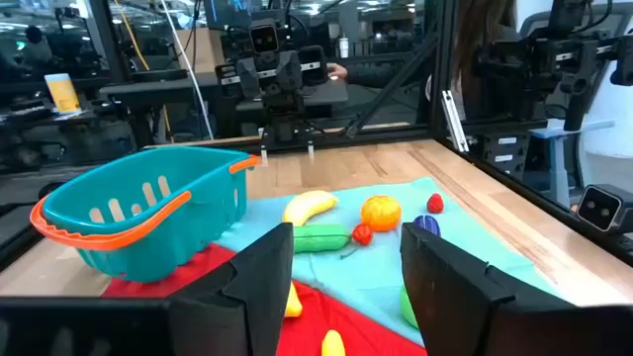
1. To crop this photo so the green pepper at <317, 237> is cut out but the purple eggplant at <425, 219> stays in, which side should be trimmed: right or left?
left
2. If the purple eggplant and the green pepper at <317, 237> swapped places, which way would the green pepper at <317, 237> have to move across the image, right or left?
right
